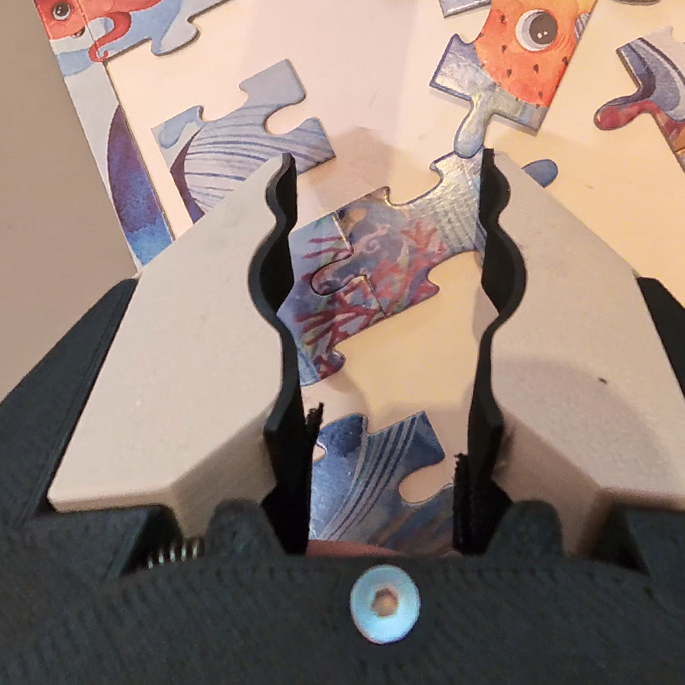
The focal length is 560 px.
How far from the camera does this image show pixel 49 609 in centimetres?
6.2

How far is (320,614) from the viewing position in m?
0.056

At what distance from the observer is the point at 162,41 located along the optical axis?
0.161m

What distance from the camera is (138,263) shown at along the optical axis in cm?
17.0

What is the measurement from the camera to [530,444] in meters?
0.070

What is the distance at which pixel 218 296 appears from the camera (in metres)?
0.091
